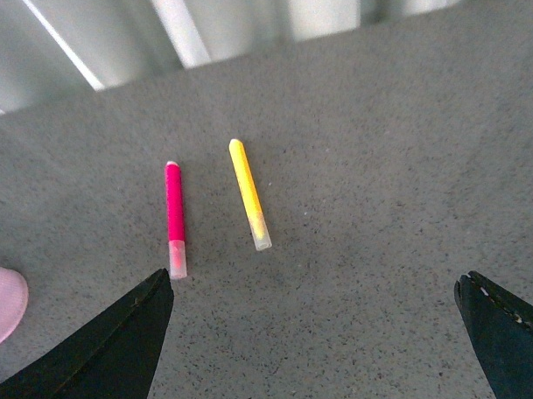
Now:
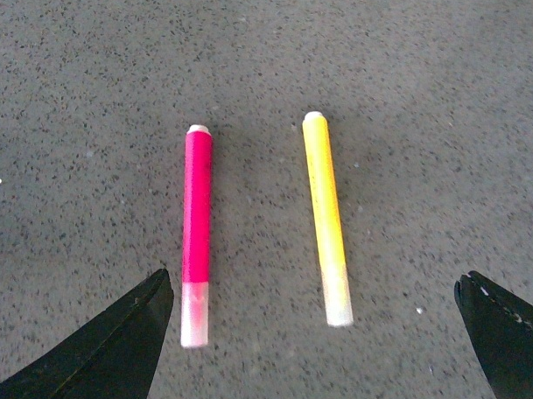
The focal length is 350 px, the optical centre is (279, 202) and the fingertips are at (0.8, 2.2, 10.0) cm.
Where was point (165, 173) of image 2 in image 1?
[156, 193]
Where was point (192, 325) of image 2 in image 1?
[175, 264]
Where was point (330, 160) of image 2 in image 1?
[246, 161]
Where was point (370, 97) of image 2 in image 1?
[268, 126]
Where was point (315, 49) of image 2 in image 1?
[234, 110]
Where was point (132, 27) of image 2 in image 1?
[132, 125]
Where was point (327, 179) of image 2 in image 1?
[245, 171]
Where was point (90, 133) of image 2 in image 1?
[114, 182]
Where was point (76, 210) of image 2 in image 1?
[109, 223]
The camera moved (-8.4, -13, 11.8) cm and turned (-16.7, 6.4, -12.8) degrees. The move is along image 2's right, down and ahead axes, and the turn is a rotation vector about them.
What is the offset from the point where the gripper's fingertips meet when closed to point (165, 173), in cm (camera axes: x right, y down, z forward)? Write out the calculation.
In image 1: (156, 193)
Lens distortion: small
Without the rotation = (156, 193) rotated by (16.7, -6.4, 12.8) degrees = (118, 49)
Shift in y = 49 - 173 = -124 px
Pixels from centre = 49 - 202 = -153 px
Depth = (focal length × move down - pixels from centre × move ahead) / shift = (350 × (-13) - (-153) × 11.8) / (-124) = (-4550 - (-1805.4)) / (-124) = -2744.6 / (-124) = 22.1 cm
Right of the camera = (x - centre x) × depth / focal length = (165 - 279) × 22.1 / 350 = -7.2 cm
Down from the camera = (y - centre y) × depth / focal length = (173 - 202) × 22.1 / 350 = -1.8 cm
From the fingertips = (right, down, depth) - fingertips = (-7.2, -1.8, 22.1) - (0.8, 2.2, 10.0) = (-8.0, -4.0, 12.1) cm
Between the fingers? no
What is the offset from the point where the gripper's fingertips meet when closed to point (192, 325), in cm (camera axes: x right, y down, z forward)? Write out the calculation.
In image 1: (175, 264)
Lens distortion: small
Without the rotation = (175, 264) rotated by (16.7, -6.4, 12.8) degrees = (131, 132)
Shift in y = 132 - 325 = -193 px
Pixels from centre = 132 - 202 = -70 px
Depth = (focal length × move down - pixels from centre × move ahead) / shift = (350 × (-13) - (-70) × 11.8) / (-193) = (-4550 - (-826)) / (-193) = -3724 / (-193) = 19.3 cm
Right of the camera = (x - centre x) × depth / focal length = (192 - 279) × 19.3 / 350 = -4.8 cm
Down from the camera = (y - centre y) × depth / focal length = (325 - 202) × 19.3 / 350 = 6.8 cm
From the fingertips = (right, down, depth) - fingertips = (-4.8, 6.8, 19.3) - (0.8, 2.2, 10.0) = (-5.6, 4.6, 9.3) cm
Between the fingers? no
